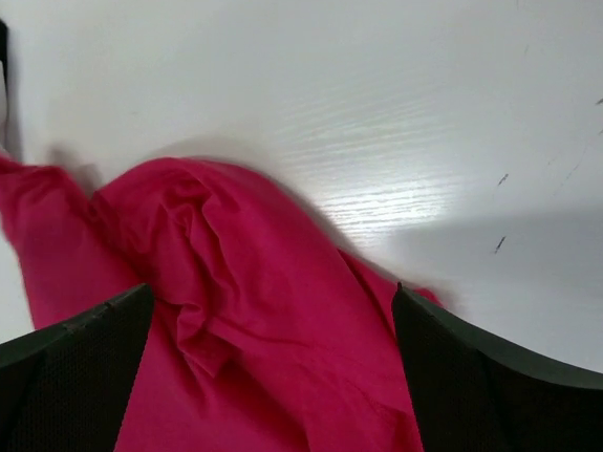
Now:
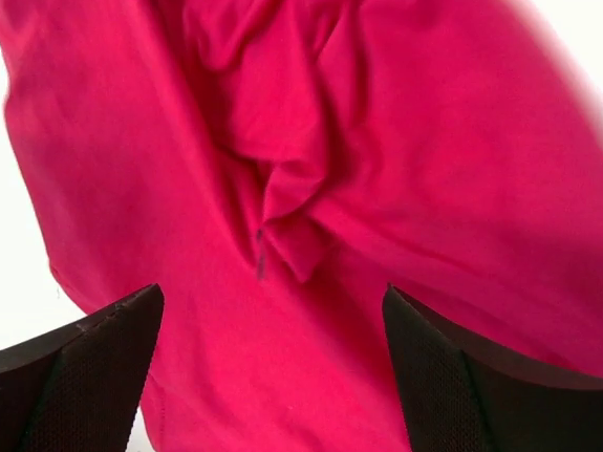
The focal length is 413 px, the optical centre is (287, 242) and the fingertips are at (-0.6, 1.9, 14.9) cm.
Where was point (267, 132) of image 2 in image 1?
[177, 285]
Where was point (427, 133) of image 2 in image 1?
[254, 269]
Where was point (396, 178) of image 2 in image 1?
[246, 300]
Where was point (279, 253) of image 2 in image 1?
[195, 361]
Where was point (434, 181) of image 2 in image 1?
[267, 295]
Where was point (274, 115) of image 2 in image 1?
[178, 274]
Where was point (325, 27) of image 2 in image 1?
[187, 223]
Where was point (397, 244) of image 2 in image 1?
[260, 339]
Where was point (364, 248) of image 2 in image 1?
[243, 346]
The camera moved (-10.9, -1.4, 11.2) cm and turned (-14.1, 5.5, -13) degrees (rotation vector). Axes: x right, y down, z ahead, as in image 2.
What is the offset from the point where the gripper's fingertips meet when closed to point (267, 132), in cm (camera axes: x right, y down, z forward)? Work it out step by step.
Match in image 1: (177, 285)
Lens distortion: small
Without the rotation = (177, 285) rotated by (14.1, -5.5, 13) degrees = (136, 152)
Parallax in x = 136 - 267 = -131 px
Pixels from centre = 136 - 287 = -151 px
Depth = (focal length · move right - pixels from centre · move ahead) / parallax = (413 · (-10.9) - (-151) · 11.2) / (-131) = (-4501.7 - (-1691.2)) / (-131) = -2810.5 / (-131) = 21.5 cm
Right of the camera = (x - centre x) · depth / focal length = (267 - 287) · 21.5 / 413 = -1.0 cm
Down from the camera = (y - centre y) · depth / focal length = (132 - 242) · 21.5 / 413 = -5.7 cm
Offset = (right, down, depth) - fingertips = (-1.0, -5.7, 21.5) - (-0.6, 1.9, 14.9) = (-0.4, -7.6, 6.6) cm
If I closed now, would that point be between the fingertips? no
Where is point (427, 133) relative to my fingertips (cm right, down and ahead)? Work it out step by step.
Match in image 1: (254, 269)
Lens distortion: small
Without the rotation = (254, 269) rotated by (14.1, -5.5, 13) degrees = (219, 154)
Parallax in x = 219 - 427 = -208 px
Pixels from centre = 219 - 287 = -68 px
Depth = (focal length · move right - pixels from centre · move ahead) / parallax = (413 · (-10.9) - (-68) · 11.2) / (-208) = (-4501.7 - (-761.6)) / (-208) = -3740.1 / (-208) = 18.0 cm
Right of the camera = (x - centre x) · depth / focal length = (427 - 287) · 18.0 / 413 = 6.1 cm
Down from the camera = (y - centre y) · depth / focal length = (133 - 242) · 18.0 / 413 = -4.8 cm
Offset = (right, down, depth) - fingertips = (6.1, -4.8, 18.0) - (-0.6, 1.9, 14.9) = (6.7, -6.7, 3.1) cm
If I closed now, would that point be between the fingertips? no
